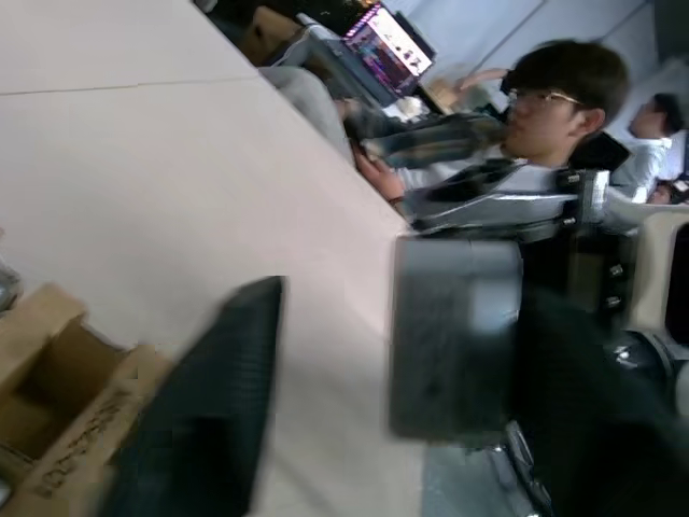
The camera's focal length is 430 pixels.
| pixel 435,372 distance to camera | 3.3 inches |
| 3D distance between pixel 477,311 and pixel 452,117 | 45.7 inches |
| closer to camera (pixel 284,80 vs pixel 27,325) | pixel 27,325 |
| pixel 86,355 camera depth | 6.5 inches |
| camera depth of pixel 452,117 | 45.1 inches |
